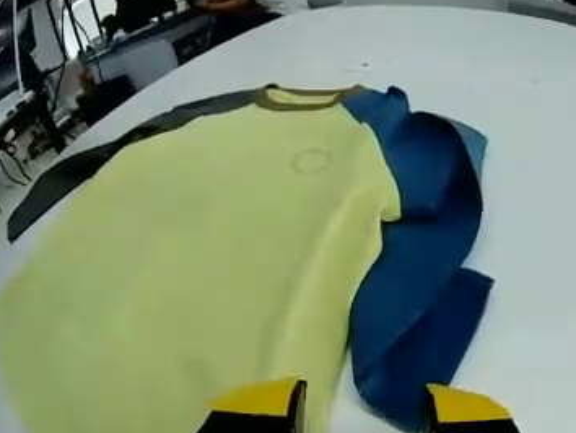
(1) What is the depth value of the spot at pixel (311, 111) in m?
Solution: 0.347 meters
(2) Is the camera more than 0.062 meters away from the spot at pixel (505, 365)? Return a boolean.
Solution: true
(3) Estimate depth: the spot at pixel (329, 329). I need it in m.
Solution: 0.163 meters
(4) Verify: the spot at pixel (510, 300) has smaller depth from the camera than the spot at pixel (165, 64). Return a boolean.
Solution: true
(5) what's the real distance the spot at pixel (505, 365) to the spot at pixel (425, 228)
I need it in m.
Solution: 0.093 meters
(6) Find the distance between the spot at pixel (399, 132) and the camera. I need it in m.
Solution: 0.254 meters
